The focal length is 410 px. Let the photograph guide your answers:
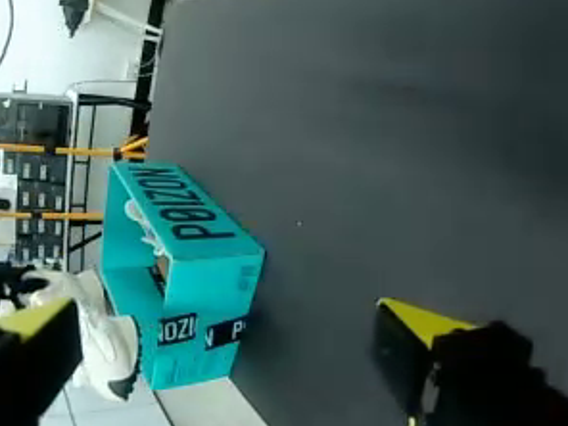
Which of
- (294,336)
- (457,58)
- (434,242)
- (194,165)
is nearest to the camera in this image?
(457,58)

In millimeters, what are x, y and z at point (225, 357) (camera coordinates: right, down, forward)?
(-98, 263, 693)

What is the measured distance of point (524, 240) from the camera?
320 millimetres

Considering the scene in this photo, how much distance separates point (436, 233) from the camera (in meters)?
0.398

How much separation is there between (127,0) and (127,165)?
2.724 meters

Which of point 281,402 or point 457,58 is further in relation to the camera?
point 281,402

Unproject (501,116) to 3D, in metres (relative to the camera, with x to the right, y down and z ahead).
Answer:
(0.207, -0.082, 0.332)

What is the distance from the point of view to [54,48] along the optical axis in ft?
8.375

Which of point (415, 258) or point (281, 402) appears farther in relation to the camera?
point (281, 402)

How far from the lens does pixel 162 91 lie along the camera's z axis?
0.996 meters

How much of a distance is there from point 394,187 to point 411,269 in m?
0.092

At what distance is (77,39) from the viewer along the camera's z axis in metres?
2.631

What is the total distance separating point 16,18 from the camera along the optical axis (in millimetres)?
2274

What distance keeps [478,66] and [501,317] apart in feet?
0.782

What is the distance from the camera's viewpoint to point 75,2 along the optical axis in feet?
7.195

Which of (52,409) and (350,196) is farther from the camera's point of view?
(52,409)

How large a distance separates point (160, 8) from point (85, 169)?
4.977 feet

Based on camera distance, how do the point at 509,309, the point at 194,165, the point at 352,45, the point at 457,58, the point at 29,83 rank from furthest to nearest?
the point at 29,83
the point at 194,165
the point at 352,45
the point at 457,58
the point at 509,309

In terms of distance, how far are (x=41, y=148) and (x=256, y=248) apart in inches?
89.72

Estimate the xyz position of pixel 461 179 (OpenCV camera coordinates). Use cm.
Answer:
(17.7, -2.9, 37.3)

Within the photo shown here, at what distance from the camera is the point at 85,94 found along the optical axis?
8.917 feet

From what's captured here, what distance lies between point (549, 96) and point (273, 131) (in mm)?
412

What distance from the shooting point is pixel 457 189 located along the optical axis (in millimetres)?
377
